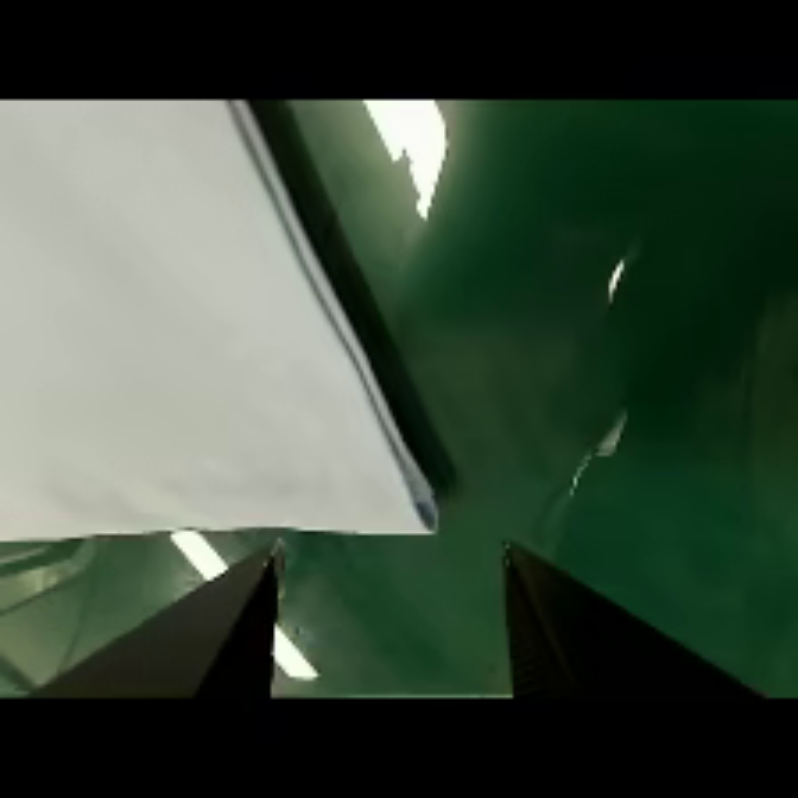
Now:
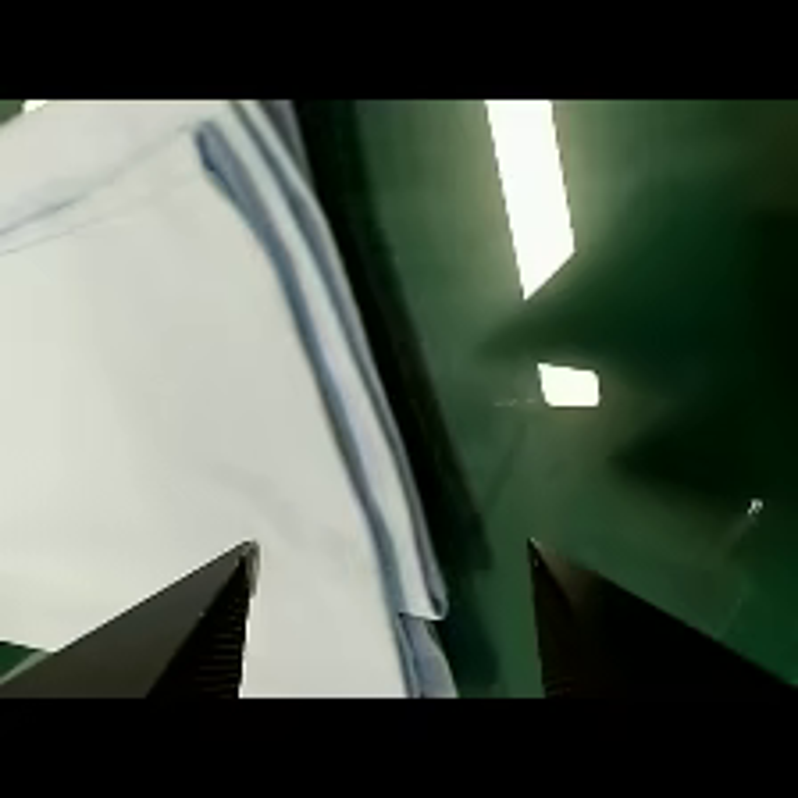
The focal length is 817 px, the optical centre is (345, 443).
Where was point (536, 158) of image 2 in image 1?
out of view
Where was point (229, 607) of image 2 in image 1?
on the gripper
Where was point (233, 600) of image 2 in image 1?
on the gripper
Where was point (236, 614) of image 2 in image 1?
on the gripper
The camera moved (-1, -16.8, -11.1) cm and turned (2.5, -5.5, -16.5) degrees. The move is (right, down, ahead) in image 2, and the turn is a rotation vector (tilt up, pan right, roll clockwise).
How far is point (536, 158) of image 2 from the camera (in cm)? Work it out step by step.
In image 1: out of view, so can't triangulate
Estimated depth ~ 16.5 cm
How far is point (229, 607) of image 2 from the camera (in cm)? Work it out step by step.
In image 1: it moves with the camera, so can't triangulate
Estimated depth ~ 14.9 cm
